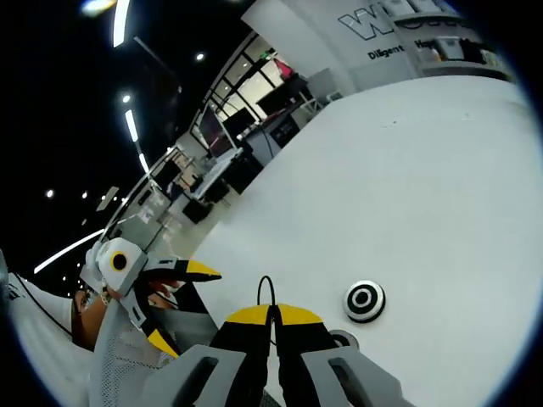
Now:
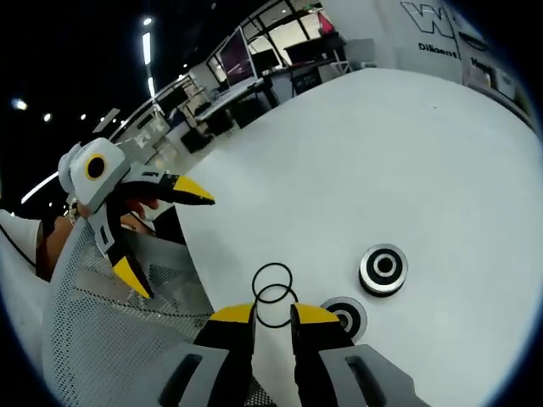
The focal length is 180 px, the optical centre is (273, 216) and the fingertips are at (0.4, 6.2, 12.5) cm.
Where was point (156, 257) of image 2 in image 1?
[184, 326]
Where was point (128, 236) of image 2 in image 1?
[156, 312]
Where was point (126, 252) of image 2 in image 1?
[157, 325]
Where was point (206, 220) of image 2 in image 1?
[219, 289]
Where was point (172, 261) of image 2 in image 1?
[199, 328]
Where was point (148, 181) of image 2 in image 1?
[165, 267]
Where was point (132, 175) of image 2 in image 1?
[151, 264]
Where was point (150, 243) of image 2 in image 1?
[177, 316]
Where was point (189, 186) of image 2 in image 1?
[198, 267]
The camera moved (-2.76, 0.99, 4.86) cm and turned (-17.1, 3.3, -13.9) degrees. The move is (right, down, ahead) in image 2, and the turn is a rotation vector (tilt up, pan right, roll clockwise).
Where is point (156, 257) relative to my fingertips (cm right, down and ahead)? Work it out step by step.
Match in image 1: (184, 326)
Lens distortion: too large to triangulate
Depth ≈ 23.0 cm
Right of the camera ≈ -18.1 cm
Down from the camera ≈ 6.3 cm
From the fingertips = (right, down, depth) - fingertips = (-18.1, 6.3, 23.0) - (0.4, 6.2, 12.5) = (-18.5, 0.1, 10.5) cm
Is that point where the fingertips would close? no
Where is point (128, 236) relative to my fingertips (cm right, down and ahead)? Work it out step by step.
Match in image 1: (156, 312)
Lens distortion: too large to triangulate
Depth ≈ 20.4 cm
Right of the camera ≈ -21.9 cm
Down from the camera ≈ 3.1 cm
From the fingertips = (right, down, depth) - fingertips = (-21.9, 3.1, 20.4) - (0.4, 6.2, 12.5) = (-22.3, -3.1, 7.9) cm
Is that point where the fingertips would close? no
